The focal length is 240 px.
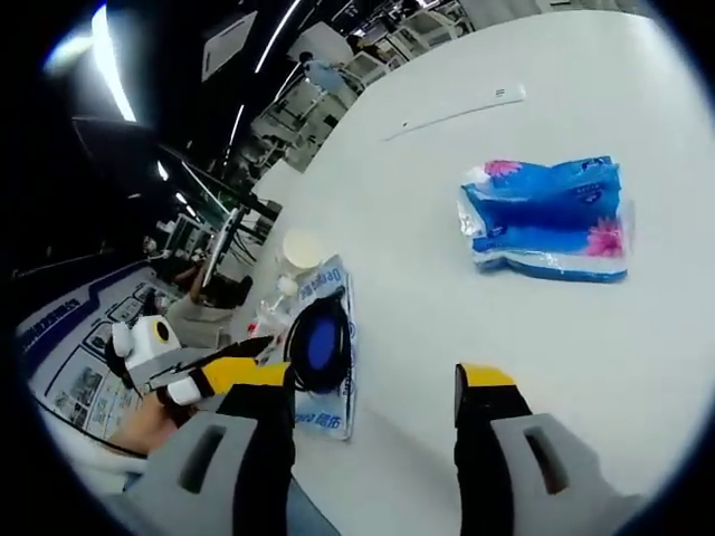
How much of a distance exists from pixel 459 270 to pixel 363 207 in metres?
0.209

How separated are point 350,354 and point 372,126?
531 millimetres

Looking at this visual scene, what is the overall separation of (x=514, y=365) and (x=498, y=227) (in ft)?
0.349

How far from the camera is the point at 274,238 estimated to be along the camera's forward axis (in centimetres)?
68.0

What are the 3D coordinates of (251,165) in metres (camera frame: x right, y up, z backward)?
(-2.706, 2.215, -4.626)

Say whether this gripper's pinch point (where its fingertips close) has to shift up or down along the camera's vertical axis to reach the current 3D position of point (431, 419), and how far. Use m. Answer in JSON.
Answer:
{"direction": "down", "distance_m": 0.064}

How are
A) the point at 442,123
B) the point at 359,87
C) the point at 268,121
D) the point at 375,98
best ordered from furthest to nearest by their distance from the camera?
the point at 268,121 → the point at 359,87 → the point at 375,98 → the point at 442,123

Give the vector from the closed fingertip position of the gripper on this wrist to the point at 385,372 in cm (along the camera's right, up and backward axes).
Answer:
(0.4, -4.5, -6.9)

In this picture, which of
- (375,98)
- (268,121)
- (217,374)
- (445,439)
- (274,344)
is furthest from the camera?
(268,121)

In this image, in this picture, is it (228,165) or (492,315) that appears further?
(228,165)

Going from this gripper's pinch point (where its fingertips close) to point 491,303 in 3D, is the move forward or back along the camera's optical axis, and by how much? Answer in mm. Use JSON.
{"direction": "forward", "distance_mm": 31}

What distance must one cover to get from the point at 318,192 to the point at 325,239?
0.209 metres

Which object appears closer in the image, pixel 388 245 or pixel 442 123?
pixel 388 245

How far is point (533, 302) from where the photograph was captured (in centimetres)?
13.4

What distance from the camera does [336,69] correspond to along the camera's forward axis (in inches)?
102.22

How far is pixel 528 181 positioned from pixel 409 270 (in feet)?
0.470

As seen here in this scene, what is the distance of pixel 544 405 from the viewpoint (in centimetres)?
9.5

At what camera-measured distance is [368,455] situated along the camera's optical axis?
16.0cm

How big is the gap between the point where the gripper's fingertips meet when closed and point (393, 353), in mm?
79

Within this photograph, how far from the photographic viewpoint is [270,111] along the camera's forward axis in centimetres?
408.3

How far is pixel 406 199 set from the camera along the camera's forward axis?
0.955 feet

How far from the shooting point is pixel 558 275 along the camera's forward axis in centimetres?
12.4

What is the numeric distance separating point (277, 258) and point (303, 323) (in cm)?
13.3

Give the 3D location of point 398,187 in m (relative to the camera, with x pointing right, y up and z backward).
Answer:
(0.040, 0.105, -0.317)

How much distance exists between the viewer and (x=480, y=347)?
5.82 inches

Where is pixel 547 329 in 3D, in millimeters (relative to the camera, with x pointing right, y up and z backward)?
(117, -45, -118)

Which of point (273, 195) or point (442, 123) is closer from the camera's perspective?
point (442, 123)
